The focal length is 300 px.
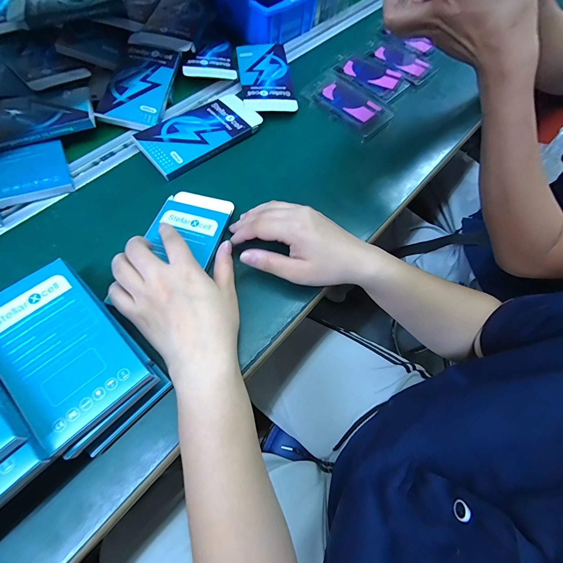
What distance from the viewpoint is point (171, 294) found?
0.255 m

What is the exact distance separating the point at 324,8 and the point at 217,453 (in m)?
0.701

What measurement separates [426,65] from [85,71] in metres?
0.512

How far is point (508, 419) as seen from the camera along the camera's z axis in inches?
8.30

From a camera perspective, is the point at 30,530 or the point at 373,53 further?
the point at 373,53

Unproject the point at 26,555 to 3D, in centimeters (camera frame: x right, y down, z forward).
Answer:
(-18.3, 19.8, 21.4)

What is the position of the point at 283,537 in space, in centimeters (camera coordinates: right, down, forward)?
(0.2, 21.7, 25.2)

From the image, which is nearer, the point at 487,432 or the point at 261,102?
the point at 487,432

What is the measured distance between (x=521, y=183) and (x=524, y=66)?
4.34 inches

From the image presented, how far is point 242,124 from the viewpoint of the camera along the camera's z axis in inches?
15.83

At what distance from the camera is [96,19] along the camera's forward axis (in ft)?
1.419

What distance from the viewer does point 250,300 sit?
316 millimetres

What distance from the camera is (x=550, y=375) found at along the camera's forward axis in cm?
20.2

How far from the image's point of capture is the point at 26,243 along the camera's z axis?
1.059ft

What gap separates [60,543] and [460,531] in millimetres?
283

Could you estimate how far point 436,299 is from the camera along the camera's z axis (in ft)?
1.072

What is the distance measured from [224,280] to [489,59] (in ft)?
1.070

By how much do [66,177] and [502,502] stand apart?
495 millimetres

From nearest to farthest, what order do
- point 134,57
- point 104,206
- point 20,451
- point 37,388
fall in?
1. point 20,451
2. point 37,388
3. point 104,206
4. point 134,57

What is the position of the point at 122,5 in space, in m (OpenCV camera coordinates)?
(-0.228, -0.396, 0.425)

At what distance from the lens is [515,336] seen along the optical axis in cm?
25.6

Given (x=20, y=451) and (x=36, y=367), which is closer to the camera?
(x=20, y=451)

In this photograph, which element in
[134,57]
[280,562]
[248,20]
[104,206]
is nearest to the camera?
[280,562]
